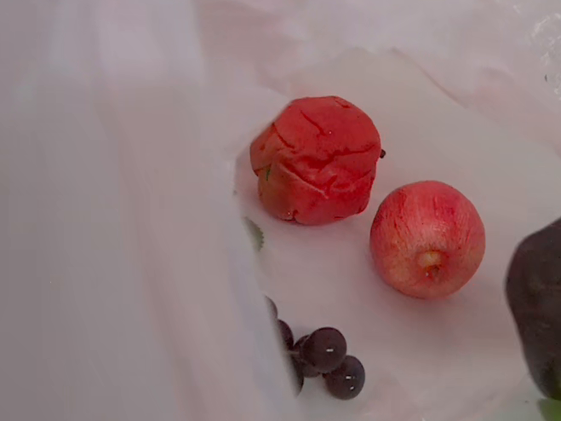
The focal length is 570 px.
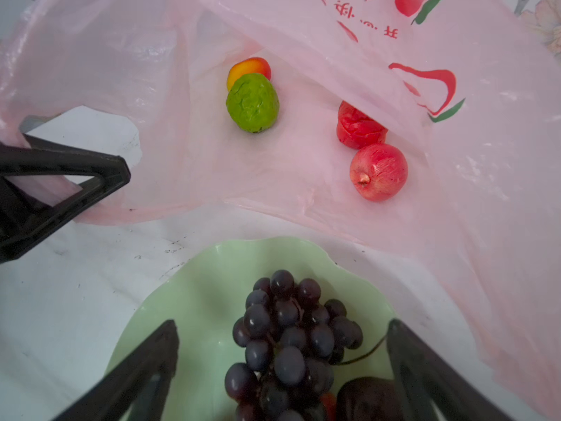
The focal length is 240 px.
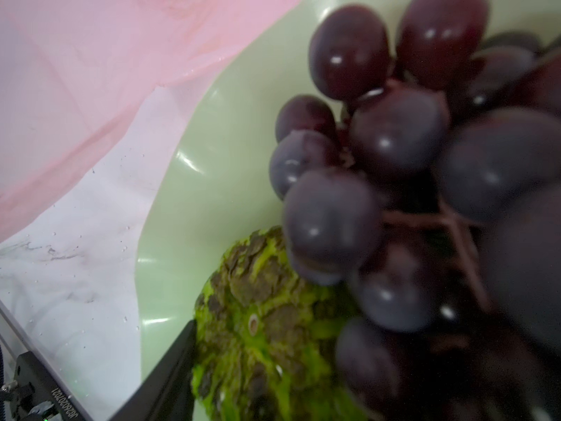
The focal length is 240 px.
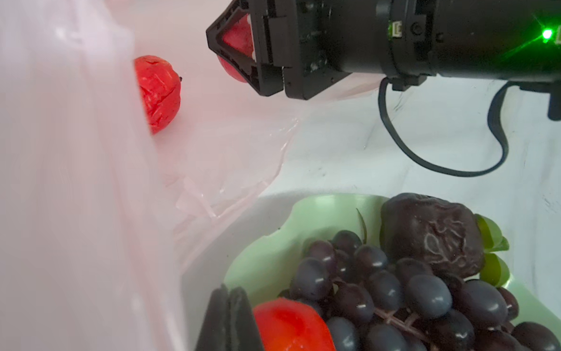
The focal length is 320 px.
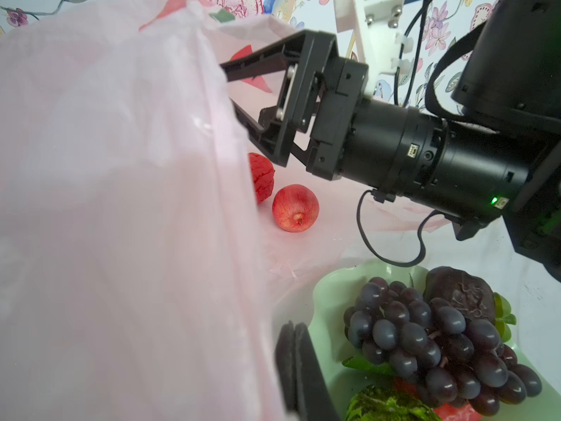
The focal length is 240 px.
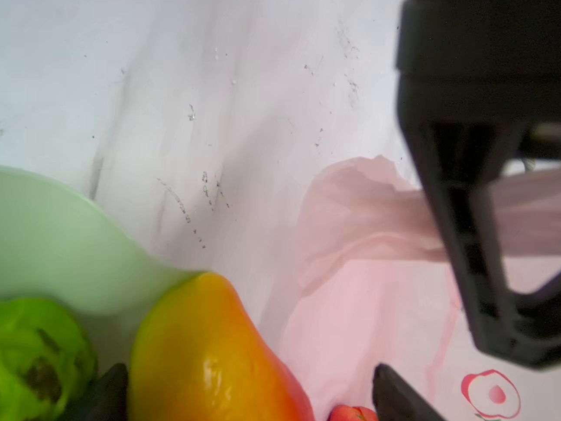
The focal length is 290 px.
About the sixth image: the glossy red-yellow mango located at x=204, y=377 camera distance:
6.6 cm
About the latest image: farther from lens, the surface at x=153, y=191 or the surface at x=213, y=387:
The surface at x=153, y=191
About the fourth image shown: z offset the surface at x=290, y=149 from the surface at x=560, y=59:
21.5 cm
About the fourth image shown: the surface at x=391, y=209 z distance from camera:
22.6 cm
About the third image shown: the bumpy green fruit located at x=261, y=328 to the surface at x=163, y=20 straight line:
23.4 cm
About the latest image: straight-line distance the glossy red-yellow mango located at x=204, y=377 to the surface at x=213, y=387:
0.3 cm
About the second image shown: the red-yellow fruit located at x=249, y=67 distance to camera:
34.4 cm
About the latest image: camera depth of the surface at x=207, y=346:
6.9 cm
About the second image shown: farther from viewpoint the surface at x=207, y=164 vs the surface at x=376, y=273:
The surface at x=207, y=164
